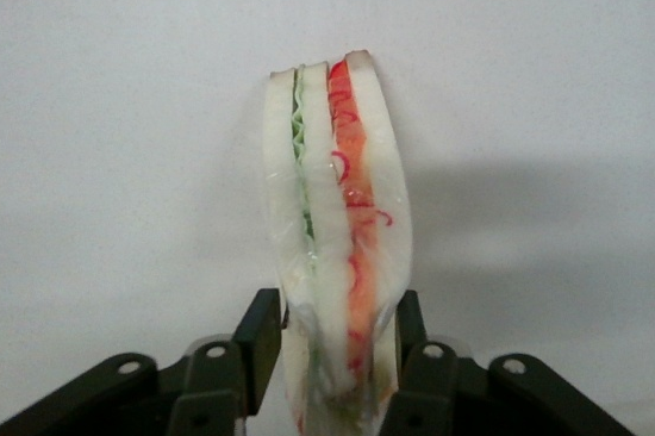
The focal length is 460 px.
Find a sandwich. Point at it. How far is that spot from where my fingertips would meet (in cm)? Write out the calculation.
Where the fingertips would meet: pixel (339, 312), depth ~ 16.3 cm
Sandwich: pixel (336, 182), depth ~ 16.1 cm
Ahead = object depth - fingertip depth = 16.1 - 16.3 = -0.2 cm
Right of the fingertips ~ -0.1 cm
Down from the fingertips ~ -4.6 cm
Distance = sqrt(ahead**2 + right**2 + down**2) = sqrt((-0.2)**2 + (-0.1)**2 + (-4.6)**2) = 4.6 cm
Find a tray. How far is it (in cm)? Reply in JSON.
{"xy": [562, 51], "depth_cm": 21.4}
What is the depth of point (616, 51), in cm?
21.5
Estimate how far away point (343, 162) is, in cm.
16.5
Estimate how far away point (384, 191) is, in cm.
16.0
